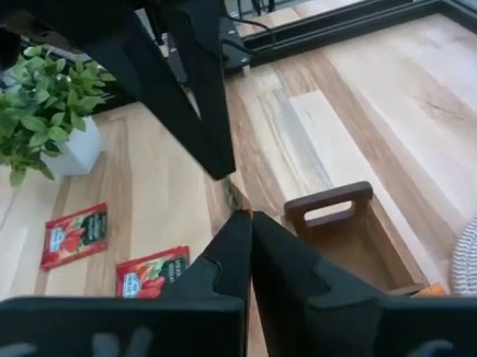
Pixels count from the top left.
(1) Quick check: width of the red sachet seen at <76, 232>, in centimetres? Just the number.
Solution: 7.4
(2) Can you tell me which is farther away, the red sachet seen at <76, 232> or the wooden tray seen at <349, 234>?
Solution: red sachet
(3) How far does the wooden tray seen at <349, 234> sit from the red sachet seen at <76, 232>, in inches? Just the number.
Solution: 11.3
